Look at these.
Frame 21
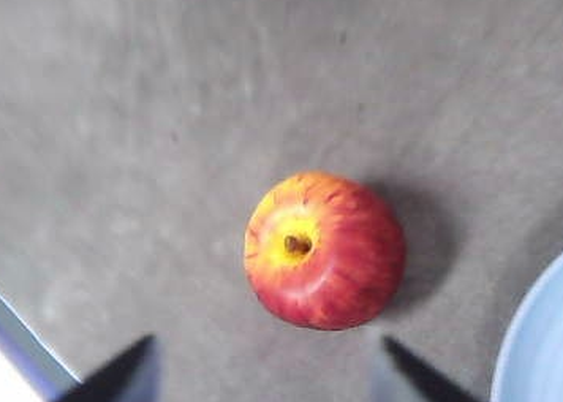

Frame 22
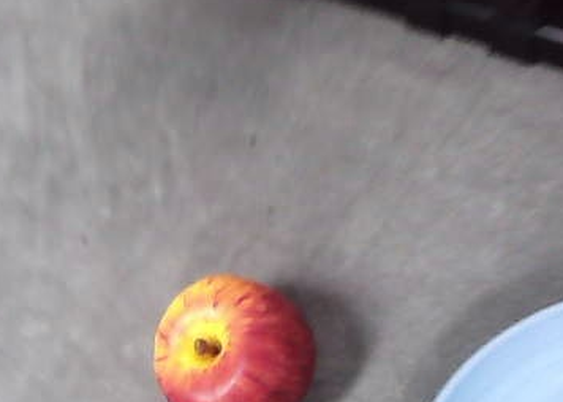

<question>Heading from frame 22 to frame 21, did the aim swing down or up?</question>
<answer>down</answer>
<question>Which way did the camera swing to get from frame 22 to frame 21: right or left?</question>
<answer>left</answer>
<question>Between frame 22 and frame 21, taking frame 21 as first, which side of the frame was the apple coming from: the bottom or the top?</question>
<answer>the top</answer>
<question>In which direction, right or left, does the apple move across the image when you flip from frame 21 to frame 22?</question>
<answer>left</answer>
